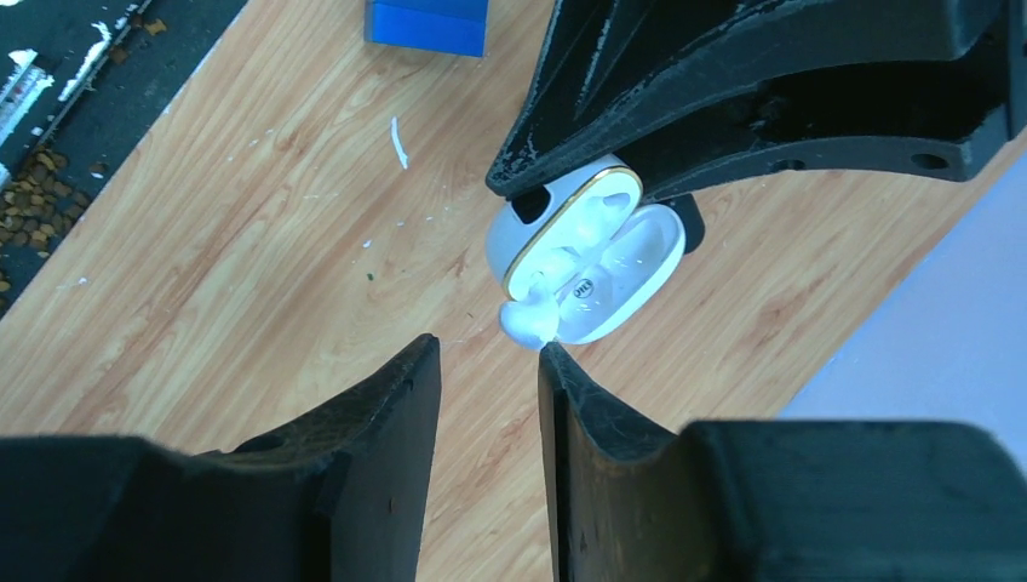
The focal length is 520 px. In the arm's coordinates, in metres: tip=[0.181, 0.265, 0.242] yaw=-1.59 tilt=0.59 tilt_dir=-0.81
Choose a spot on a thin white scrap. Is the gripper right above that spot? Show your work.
Thin white scrap: pixel (97, 47)
Spot straight below the gripper: (349, 172)
Offset right in the picture: about -0.113 m
Offset up in the picture: about 0.077 m
Picture right, in the arm's axes = (cos(yaw), sin(yaw)) = (cos(-1.59), sin(-1.59)) = (-0.019, -1.000)
Picture up, in the arm's axes = (-sin(yaw), cos(yaw)) = (1.000, -0.019)
Move = offset right * picture right + offset up * picture up = -0.113 * (-0.019, -1.000) + 0.077 * (1.000, -0.019) = (0.079, 0.112) m
Goal = tip + move = (0.181, 0.265) + (0.079, 0.112) = (0.260, 0.377) m
Distance to move = sqrt(0.079^2 + 0.112^2) = 0.137 m
Lined up (within 0.02 m)? 0.137 >= 0.02, so no
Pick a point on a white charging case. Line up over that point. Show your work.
White charging case: pixel (583, 263)
Spot straight below the gripper: (349, 172)
Offset right in the picture: about 0.037 m
Offset up in the picture: about 0.017 m, ignoring height (the point only appears below the landing spot because of the viewpoint)
Picture right, in the arm's axes = (cos(yaw), sin(yaw)) = (cos(-1.59), sin(-1.59)) = (-0.019, -1.000)
Picture up, in the arm's axes = (-sin(yaw), cos(yaw)) = (1.000, -0.019)
Move = offset right * picture right + offset up * picture up = 0.037 * (-0.019, -1.000) + 0.017 * (1.000, -0.019) = (0.016, -0.037) m
Goal = tip + move = (0.181, 0.265) + (0.016, -0.037) = (0.197, 0.228) m
Distance to move = sqrt(0.016^2 + (-0.037)^2) = 0.040 m
Lined up to begin with (within 0.02 m)? 0.040 >= 0.02, so no
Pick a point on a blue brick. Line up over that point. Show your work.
Blue brick: pixel (425, 24)
Spot straight below the gripper: (349, 172)
Offset right in the picture: about 0.048 m
Offset up in the picture: about 0.084 m
Picture right, in the arm's axes = (cos(yaw), sin(yaw)) = (cos(-1.59), sin(-1.59)) = (-0.019, -1.000)
Picture up, in the arm's axes = (-sin(yaw), cos(yaw)) = (1.000, -0.019)
Move = offset right * picture right + offset up * picture up = 0.048 * (-0.019, -1.000) + 0.084 * (1.000, -0.019) = (0.083, -0.050) m
Goal = tip + move = (0.181, 0.265) + (0.083, -0.050) = (0.264, 0.215) m
Distance to move = sqrt(0.083^2 + (-0.050)^2) = 0.097 m
Lined up to begin with (within 0.02 m)? 0.097 >= 0.02, so no
